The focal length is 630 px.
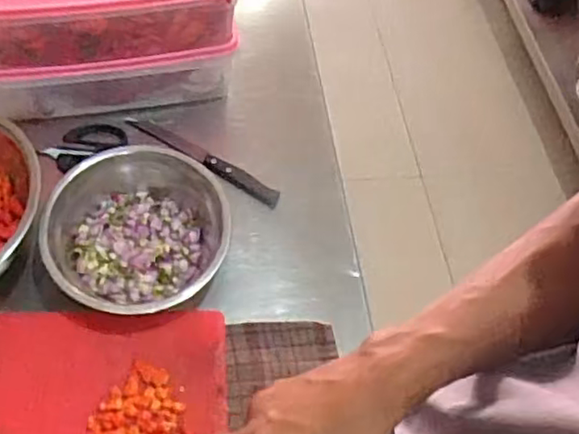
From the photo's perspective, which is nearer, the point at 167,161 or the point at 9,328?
the point at 9,328

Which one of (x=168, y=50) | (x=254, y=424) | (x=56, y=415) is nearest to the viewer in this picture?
(x=254, y=424)

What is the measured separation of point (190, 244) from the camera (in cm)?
62.0

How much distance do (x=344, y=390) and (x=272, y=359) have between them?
0.162 metres

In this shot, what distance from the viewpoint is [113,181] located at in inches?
24.72

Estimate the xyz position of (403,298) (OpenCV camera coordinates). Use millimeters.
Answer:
(329, 237, 1964)

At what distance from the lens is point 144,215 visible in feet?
2.053

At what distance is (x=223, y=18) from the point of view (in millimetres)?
638

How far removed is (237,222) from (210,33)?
0.653ft

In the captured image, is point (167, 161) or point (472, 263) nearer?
point (167, 161)

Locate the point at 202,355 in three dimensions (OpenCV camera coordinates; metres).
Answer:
(-0.078, 0.120, 0.560)

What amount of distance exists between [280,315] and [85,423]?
198mm

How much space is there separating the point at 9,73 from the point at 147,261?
0.806ft

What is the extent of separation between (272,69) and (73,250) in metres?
0.308

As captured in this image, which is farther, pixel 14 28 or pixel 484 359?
pixel 14 28

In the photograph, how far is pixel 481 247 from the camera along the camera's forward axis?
2.169 metres

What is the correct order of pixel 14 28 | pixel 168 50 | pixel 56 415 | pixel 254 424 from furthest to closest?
pixel 168 50 > pixel 14 28 > pixel 56 415 > pixel 254 424

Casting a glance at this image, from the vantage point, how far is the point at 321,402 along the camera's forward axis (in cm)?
43.3

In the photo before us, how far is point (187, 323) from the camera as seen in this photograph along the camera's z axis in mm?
571

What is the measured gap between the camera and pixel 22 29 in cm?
58.3

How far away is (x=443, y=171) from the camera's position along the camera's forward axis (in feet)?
6.465

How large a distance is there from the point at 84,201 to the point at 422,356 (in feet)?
1.200

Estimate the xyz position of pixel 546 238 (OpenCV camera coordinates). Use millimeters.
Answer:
(165, 12, 442)
